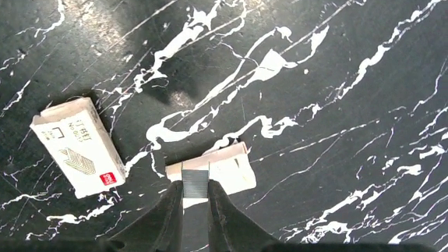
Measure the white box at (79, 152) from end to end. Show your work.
Actual size ≈ 5.6 cm
Edge pixels: (56, 106), (100, 191)
Size in pixels = √((100 - 56)² + (191 - 106)²) = 96 px
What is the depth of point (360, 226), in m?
0.277
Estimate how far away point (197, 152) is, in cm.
20.4
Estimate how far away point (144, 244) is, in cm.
7.3
